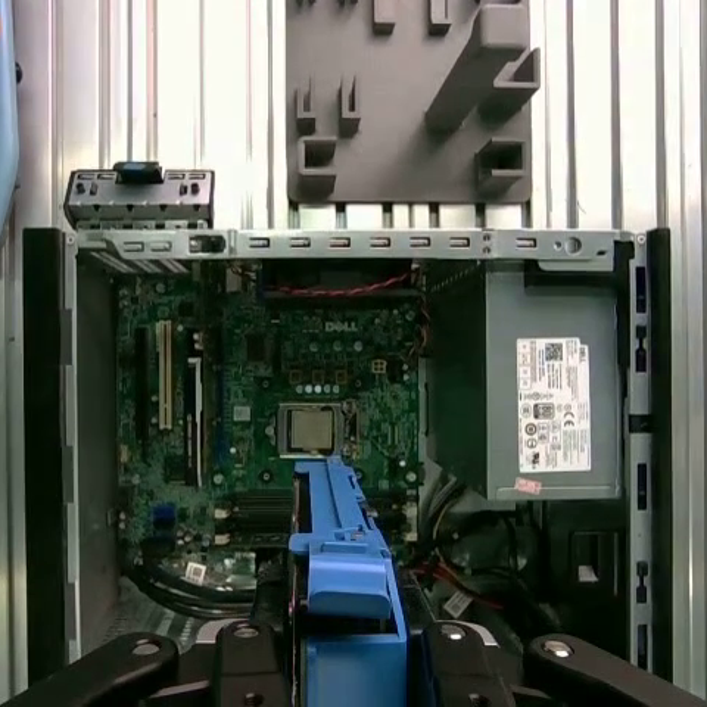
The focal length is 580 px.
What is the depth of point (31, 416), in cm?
31.2
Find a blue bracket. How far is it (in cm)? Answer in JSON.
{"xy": [340, 548], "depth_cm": 14.3}
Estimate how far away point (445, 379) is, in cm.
42.9
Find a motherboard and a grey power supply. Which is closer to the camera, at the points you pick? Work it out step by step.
Motherboard: pixel (305, 385), depth ≈ 46.6 cm
Grey power supply: pixel (551, 388), depth ≈ 33.5 cm
Comparison: 33.5 < 46.6
Answer: grey power supply
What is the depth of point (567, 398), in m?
0.335
